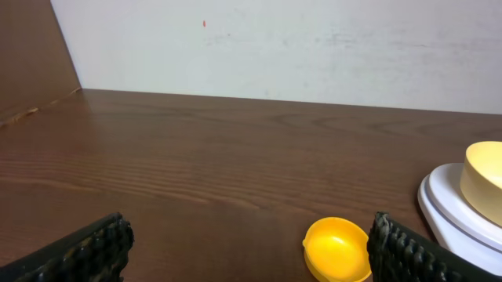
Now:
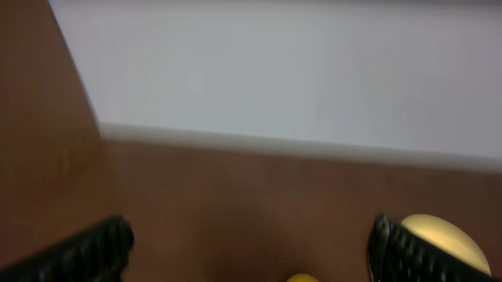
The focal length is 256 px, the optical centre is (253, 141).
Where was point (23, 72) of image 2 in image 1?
out of view
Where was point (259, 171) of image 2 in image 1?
[264, 121]
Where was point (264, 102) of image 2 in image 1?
[270, 42]
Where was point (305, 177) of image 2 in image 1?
[320, 125]
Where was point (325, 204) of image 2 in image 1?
[349, 149]
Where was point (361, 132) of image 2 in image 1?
[385, 79]
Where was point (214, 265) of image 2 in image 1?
[205, 207]
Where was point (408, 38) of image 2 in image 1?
out of view
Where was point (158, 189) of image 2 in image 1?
[139, 135]
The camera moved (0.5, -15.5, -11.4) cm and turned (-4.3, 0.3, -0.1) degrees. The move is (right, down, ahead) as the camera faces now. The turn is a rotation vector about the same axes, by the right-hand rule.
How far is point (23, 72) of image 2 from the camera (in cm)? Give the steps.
In image 1: out of view, so can't triangulate
Depth by eye ≈ 52.3 cm
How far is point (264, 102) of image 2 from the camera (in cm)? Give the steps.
In image 1: (270, 42)
Lens distortion: small
Corrected for the turn = (270, 42) rotated by (4.3, -0.3, 0.1) degrees = (269, 19)
Shift in y = 19 − 102 = -83 px
Pixels from centre = 19 − 141 = -122 px
Depth = (focal length × move down − pixels from centre × move ahead) / shift = (256 × (-15.5) − (-122) × (-11.4)) / (-83) = (-3968 − 1390.8) / (-83) = -5358.8 / (-83) = 64.6 cm
